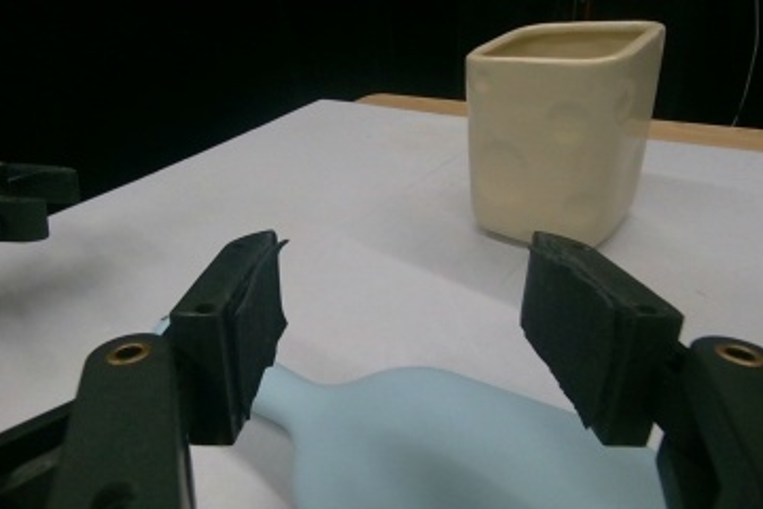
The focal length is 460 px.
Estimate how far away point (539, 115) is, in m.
0.218
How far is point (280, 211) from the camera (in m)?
0.362
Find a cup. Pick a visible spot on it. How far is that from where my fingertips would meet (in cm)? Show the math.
Where the fingertips would meet: at (401, 289), depth ~ 11.2 cm
Cup: at (562, 77), depth ~ 20.3 cm
Forward = object depth - fingertip depth = 20.3 - 11.2 = 9.1 cm
Right of the fingertips ~ 7.9 cm
Down from the fingertips ~ -8.7 cm
Distance = sqrt(forward**2 + right**2 + down**2) = sqrt(9.1**2 + 7.9**2 + (-8.7)**2) = 14.9 cm
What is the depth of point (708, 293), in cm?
21.8
